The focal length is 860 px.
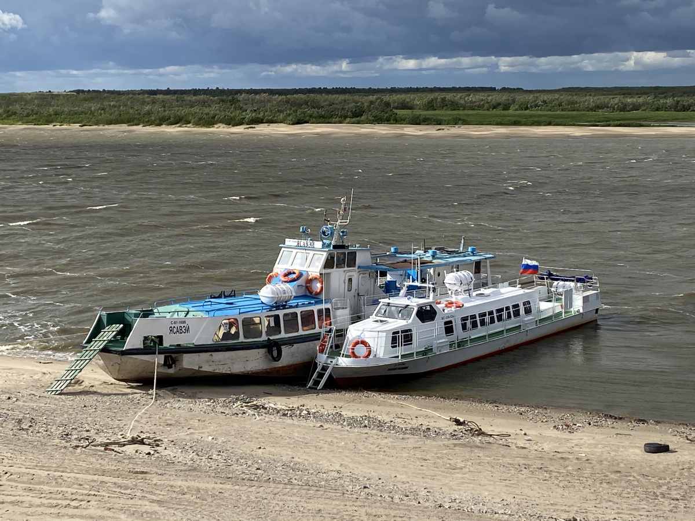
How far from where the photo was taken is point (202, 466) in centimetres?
1596

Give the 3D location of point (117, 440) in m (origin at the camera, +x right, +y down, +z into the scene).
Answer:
(-4.61, 3.61, 17.36)

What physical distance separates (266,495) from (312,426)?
537 centimetres

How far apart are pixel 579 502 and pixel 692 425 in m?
8.91

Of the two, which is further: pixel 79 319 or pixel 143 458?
pixel 79 319

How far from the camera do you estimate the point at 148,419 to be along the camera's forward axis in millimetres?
19562

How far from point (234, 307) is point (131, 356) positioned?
379 cm

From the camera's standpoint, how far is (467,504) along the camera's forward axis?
15.0 m

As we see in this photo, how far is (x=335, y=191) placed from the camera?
238ft

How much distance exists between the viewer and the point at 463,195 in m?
71.3

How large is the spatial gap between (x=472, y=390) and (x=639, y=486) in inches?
383

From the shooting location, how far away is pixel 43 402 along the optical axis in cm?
2053

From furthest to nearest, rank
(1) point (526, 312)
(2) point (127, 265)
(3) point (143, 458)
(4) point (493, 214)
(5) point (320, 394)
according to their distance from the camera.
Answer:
(4) point (493, 214) > (2) point (127, 265) > (1) point (526, 312) > (5) point (320, 394) > (3) point (143, 458)

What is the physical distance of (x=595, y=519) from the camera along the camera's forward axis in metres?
14.8

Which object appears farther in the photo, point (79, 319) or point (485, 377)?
point (79, 319)

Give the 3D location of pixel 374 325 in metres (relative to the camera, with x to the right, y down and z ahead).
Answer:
(0.82, 1.99, 26.34)

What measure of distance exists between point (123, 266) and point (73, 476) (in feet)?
92.8

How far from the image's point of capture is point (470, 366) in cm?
2881

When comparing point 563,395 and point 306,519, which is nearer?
point 306,519

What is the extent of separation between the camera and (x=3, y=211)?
59.3m

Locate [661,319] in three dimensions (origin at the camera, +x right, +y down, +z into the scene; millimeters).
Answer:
(12532, 2372, 34531)

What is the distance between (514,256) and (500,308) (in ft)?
51.3

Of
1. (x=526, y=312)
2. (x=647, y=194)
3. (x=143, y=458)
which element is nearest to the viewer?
(x=143, y=458)
